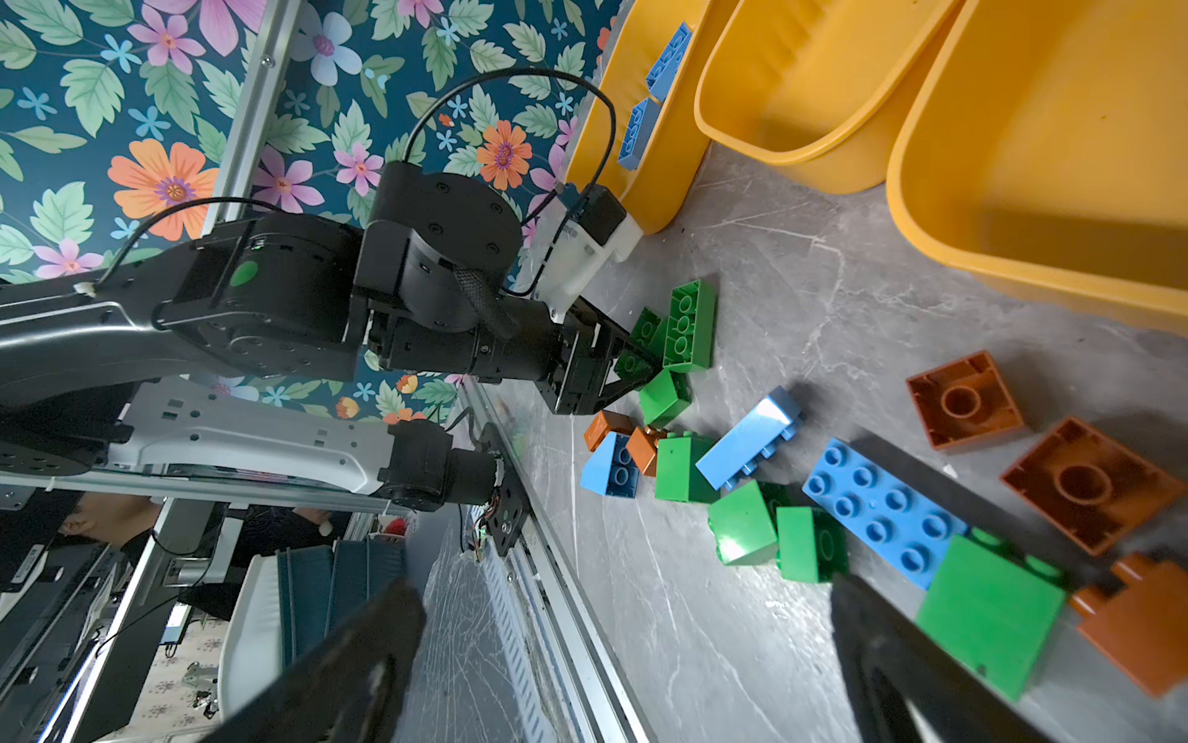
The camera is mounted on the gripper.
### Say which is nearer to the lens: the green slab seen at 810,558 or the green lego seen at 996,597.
The green lego

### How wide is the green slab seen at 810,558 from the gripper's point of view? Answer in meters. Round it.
0.04 meters

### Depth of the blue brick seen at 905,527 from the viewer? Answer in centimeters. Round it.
18 centimeters

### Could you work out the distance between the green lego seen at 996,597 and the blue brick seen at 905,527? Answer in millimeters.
37 millimeters

